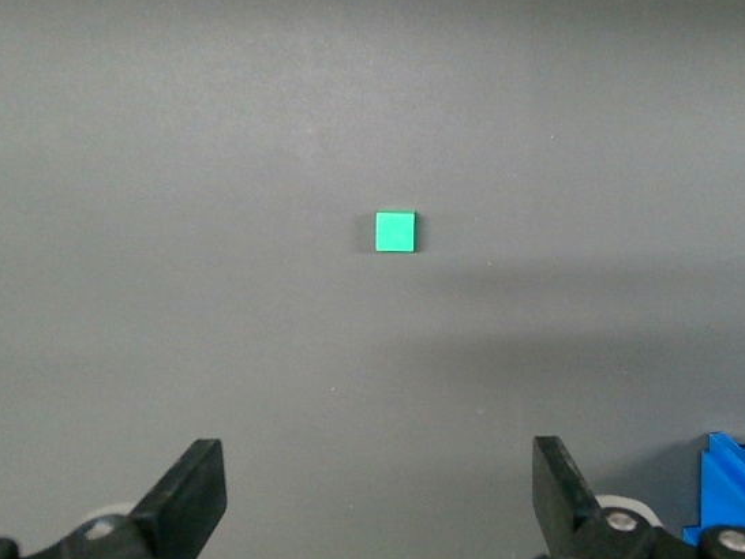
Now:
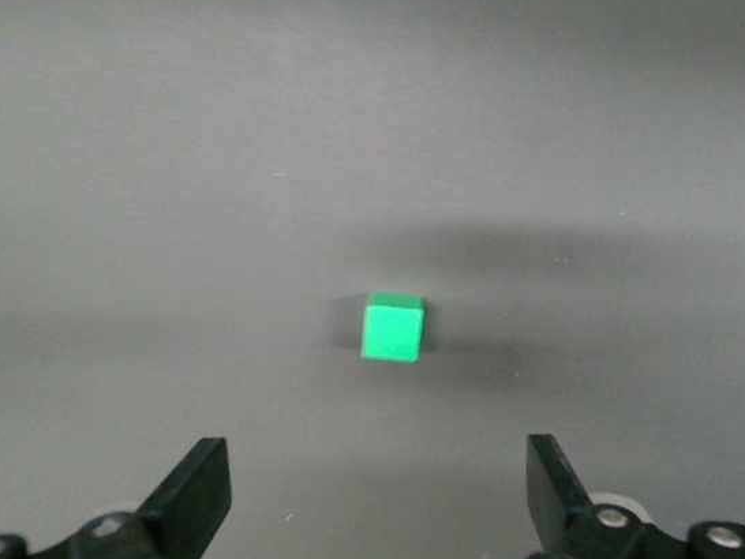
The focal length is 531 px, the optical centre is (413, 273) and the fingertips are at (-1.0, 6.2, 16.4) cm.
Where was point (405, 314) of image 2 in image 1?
[403, 217]
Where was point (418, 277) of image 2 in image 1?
[411, 196]
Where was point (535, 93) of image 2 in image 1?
[480, 59]
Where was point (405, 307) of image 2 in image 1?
[403, 213]
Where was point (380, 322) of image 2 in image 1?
[385, 223]
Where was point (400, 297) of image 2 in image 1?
[399, 210]
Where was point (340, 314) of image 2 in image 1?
[357, 225]
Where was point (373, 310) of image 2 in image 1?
[380, 215]
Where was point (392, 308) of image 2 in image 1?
[394, 214]
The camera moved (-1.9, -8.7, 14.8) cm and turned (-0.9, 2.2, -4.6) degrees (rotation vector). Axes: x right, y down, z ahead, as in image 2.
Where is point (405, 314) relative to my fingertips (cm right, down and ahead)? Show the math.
Match in image 1: (403, 217)
Lens distortion: small
With the camera's turn undone = (403, 217) rotated by (0.9, -2.2, 4.6) degrees = (387, 207)
Parallax in y = 207 - 314 = -107 px
Pixels from centre = 207 - 273 = -66 px
Depth = (focal length * move down - pixels from centre * move ahead) / parallax = (531 * (-8.7) - (-66) * 14.8) / (-107) = (-4619.7 - (-976.8)) / (-107) = -3642.9 / (-107) = 34.0 cm
Right of the camera = (x - centre x) * depth / focal length = (405 - 413) * 34.0 / 531 = -0.5 cm
Down from the camera = (y - centre y) * depth / focal length = (314 - 273) * 34.0 / 531 = 2.6 cm
Offset = (right, down, depth) - fingertips = (-0.5, 2.6, 34.0) - (-1.0, 6.2, 16.4) = (0.5, -3.6, 17.6) cm
Between the fingers? no
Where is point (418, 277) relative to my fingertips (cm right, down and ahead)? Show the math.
Match in image 1: (411, 196)
Lens distortion: small
With the camera's turn undone = (411, 196) rotated by (0.9, -2.2, 4.6) degrees = (397, 187)
Parallax in y = 187 - 277 = -90 px
Pixels from centre = 187 - 273 = -86 px
Depth = (focal length * move down - pixels from centre * move ahead) / parallax = (531 * (-8.7) - (-86) * 14.8) / (-90) = (-4619.7 - (-1272.8)) / (-90) = -3346.9 / (-90) = 37.2 cm
Right of the camera = (x - centre x) * depth / focal length = (418 - 413) * 37.2 / 531 = 0.4 cm
Down from the camera = (y - centre y) * depth / focal length = (277 - 273) * 37.2 / 531 = 0.3 cm
Offset = (right, down, depth) - fingertips = (0.4, 0.3, 37.2) - (-1.0, 6.2, 16.4) = (1.4, -5.9, 20.8) cm
Between the fingers? no
